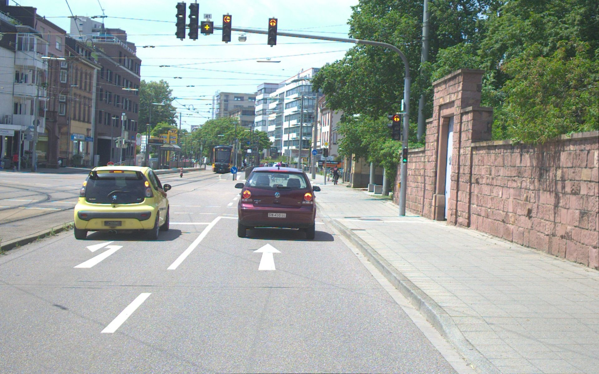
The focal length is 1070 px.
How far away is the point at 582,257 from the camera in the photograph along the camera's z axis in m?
16.0

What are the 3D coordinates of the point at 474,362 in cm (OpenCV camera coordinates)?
(138, 139, 832)

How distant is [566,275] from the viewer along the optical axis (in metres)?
14.3

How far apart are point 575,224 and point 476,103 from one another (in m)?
10.0

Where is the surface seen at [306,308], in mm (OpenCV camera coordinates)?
(96, 1330, 11398)

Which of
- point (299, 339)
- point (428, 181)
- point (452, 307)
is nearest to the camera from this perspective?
point (299, 339)

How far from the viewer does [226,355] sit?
8.57 meters

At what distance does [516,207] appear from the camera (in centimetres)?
2093

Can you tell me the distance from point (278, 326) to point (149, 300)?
91.4 inches

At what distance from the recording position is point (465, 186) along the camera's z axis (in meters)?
26.4

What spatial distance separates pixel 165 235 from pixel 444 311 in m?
11.1

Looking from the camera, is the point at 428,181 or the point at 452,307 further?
the point at 428,181

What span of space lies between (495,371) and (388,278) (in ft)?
22.2

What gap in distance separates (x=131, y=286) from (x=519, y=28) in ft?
69.8

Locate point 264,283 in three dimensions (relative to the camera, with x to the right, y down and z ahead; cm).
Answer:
(-42, 129, 1382)

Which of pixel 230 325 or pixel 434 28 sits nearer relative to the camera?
pixel 230 325

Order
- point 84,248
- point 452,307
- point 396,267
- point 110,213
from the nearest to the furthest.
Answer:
point 452,307
point 396,267
point 84,248
point 110,213

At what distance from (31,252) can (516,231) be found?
9.21 metres

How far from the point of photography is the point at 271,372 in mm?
7946

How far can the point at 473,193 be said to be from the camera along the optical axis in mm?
25523

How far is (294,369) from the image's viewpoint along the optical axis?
800 centimetres

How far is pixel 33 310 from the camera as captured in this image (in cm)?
1090

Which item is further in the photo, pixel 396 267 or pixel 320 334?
pixel 396 267
